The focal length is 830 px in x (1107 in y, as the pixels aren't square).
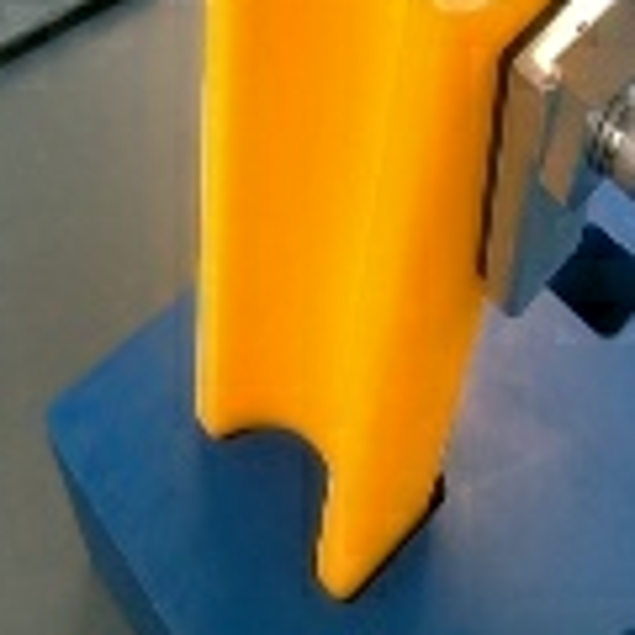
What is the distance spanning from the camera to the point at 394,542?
0.17 metres

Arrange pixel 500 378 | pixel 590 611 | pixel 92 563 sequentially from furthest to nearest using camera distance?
1. pixel 92 563
2. pixel 500 378
3. pixel 590 611

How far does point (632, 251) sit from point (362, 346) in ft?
0.35

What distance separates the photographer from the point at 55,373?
25.8 centimetres

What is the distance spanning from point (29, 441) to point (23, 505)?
0.63 inches

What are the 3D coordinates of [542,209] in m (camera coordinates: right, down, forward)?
(0.033, -0.012, 0.120)

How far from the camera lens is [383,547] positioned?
16.4 cm

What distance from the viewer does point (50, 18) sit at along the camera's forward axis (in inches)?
13.27

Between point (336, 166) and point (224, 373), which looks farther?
point (224, 373)

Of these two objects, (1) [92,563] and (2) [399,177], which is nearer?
(2) [399,177]

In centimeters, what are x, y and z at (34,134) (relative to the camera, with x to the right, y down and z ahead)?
(-10.5, -5.1, 31.2)

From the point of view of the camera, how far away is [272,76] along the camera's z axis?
0.14 metres

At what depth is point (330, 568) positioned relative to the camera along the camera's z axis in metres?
0.16

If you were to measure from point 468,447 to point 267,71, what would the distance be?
0.08m

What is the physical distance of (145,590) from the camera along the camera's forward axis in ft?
0.55

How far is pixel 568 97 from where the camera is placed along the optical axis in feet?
0.35

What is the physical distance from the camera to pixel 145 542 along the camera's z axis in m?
0.17

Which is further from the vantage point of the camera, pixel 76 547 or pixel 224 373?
pixel 76 547

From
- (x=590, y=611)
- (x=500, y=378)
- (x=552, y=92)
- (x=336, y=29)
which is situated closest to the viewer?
(x=552, y=92)

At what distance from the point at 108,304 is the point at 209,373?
103 millimetres

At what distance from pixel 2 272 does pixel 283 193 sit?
0.516 feet

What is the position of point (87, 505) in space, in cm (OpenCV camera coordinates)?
(-5.0, 3.1, 18.3)

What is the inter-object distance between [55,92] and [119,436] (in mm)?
172
